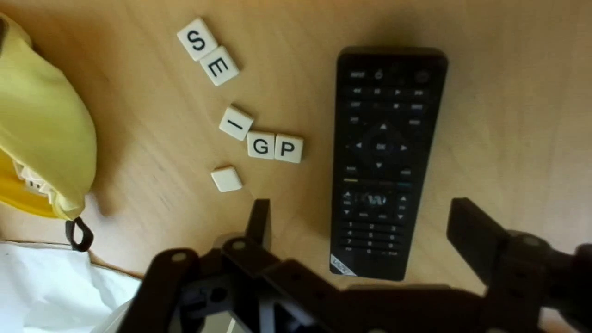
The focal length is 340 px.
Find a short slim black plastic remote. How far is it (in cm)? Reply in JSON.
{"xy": [389, 77], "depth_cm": 16.7}
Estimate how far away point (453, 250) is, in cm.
25.1
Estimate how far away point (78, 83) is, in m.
0.237
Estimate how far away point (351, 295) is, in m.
0.083
